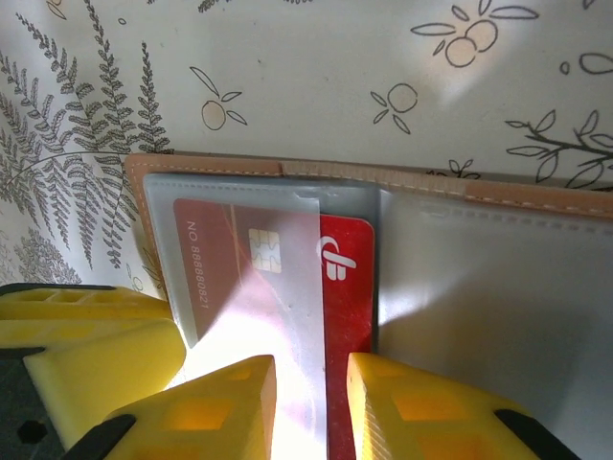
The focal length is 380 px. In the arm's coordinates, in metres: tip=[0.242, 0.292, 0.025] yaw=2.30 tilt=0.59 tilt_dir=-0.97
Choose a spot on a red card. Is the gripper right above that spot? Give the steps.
Red card: pixel (347, 278)
Going straight down, the gripper lands at: (330, 353)
Error right in the image ≈ 0.004 m
Error up in the image ≈ 0.024 m
Image right, in the arm's axes = (cos(yaw), sin(yaw)) = (cos(2.30), sin(2.30)) = (-0.666, 0.746)
Image up, in the arm's axes = (-sin(yaw), cos(yaw)) = (-0.746, -0.666)
Move = error right × image right + error up × image up = 0.004 × (-0.666, 0.746) + 0.024 × (-0.746, -0.666) = (-0.021, -0.013) m
Goal = tip + move = (0.242, 0.292) + (-0.021, -0.013) = (0.221, 0.279) m
Distance to move = √((-0.021)² + (-0.013)²) = 0.025 m
Lined up (within 0.02 m)? 0.025 ≥ 0.02, so no
